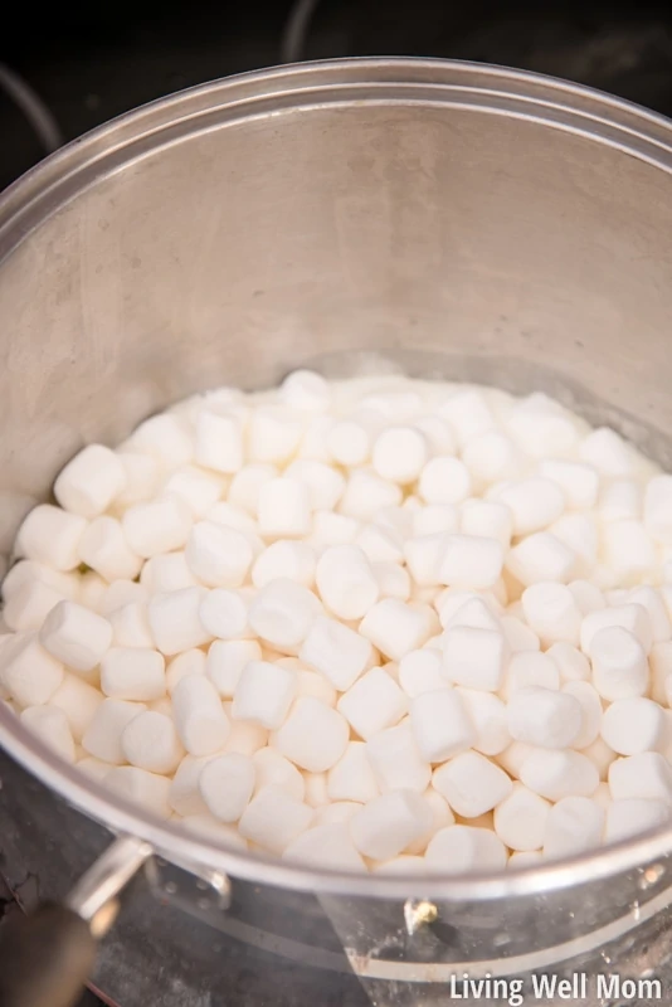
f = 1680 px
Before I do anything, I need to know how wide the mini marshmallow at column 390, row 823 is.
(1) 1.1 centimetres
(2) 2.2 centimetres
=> 1
